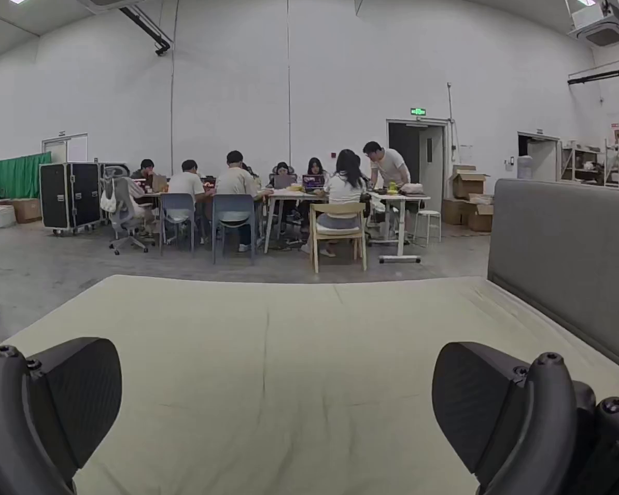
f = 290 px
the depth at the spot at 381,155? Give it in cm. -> 372.4 cm
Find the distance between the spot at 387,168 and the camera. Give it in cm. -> 383.0 cm
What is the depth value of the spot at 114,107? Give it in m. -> 5.127 m
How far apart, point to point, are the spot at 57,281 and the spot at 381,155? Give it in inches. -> 161.8 in
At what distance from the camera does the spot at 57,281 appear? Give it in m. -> 2.236 m
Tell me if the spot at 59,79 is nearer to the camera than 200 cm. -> no
